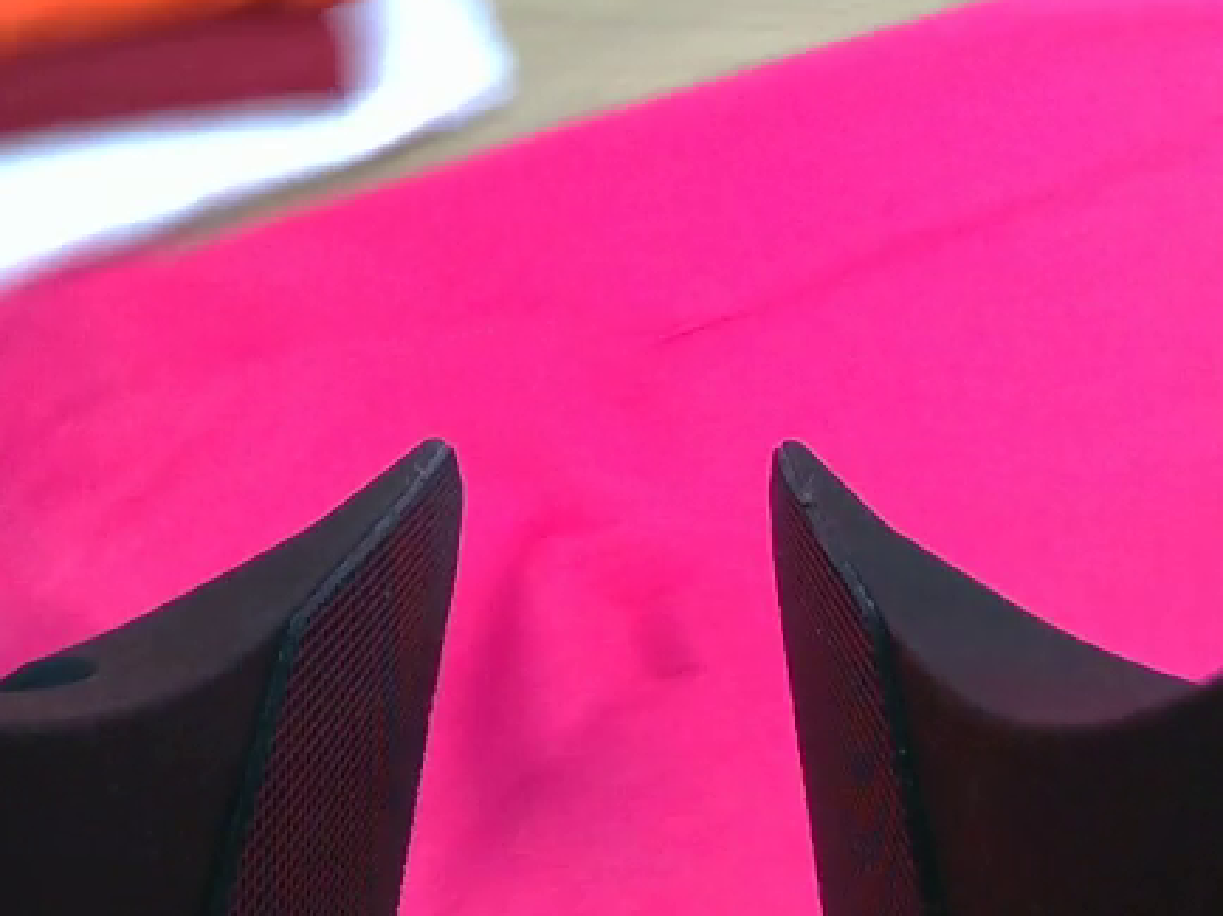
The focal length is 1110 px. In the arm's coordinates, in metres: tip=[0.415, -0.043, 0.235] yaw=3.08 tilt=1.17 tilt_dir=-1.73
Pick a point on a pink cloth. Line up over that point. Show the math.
Pink cloth: pixel (1139, 269)
Where the gripper would land: (480, 570)
Gap right in the image ≈ 0.257 m
Gap up in the image ≈ 0.121 m
Image right, in the arm's axes = (cos(yaw), sin(yaw)) = (cos(3.08), sin(3.08)) = (-0.998, 0.062)
Image up, in the arm's axes = (-sin(yaw), cos(yaw)) = (-0.062, -0.998)
Move = gap right * image right + gap up * image up = 0.257 * (-0.998, 0.062) + 0.121 * (-0.062, -0.998) = (-0.264, -0.105) m
Target = tip + move = (0.415, -0.043) + (-0.264, -0.105) = (0.151, -0.148) m
Distance to move = sqrt((-0.264)^2 + (-0.105)^2) = 0.284 m
Lined up before moving (within 0.02 m)? 0.284 >= 0.02, so no
